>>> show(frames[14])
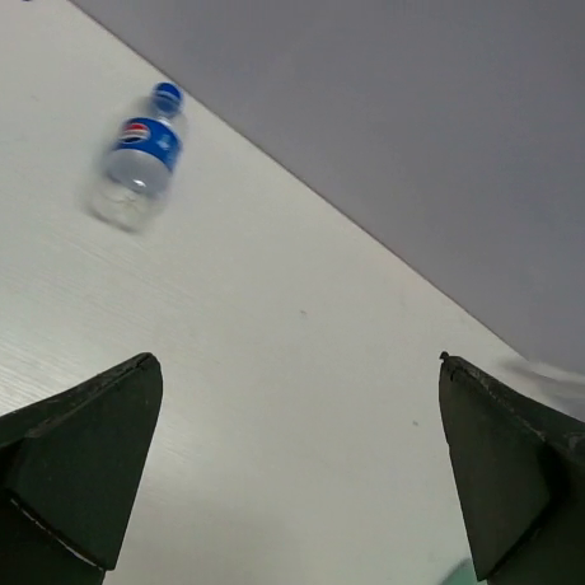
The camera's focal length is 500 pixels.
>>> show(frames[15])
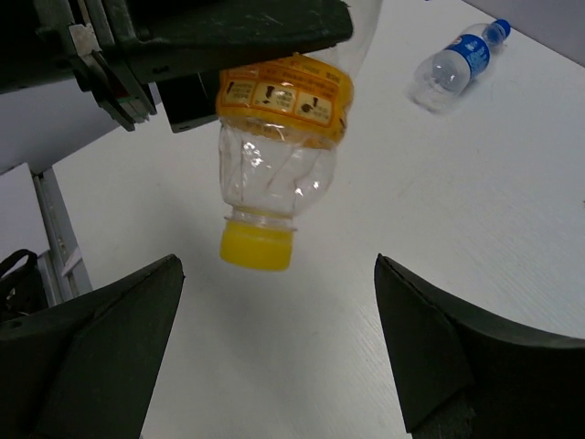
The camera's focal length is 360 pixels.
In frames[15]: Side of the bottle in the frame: right.
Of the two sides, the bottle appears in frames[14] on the left.
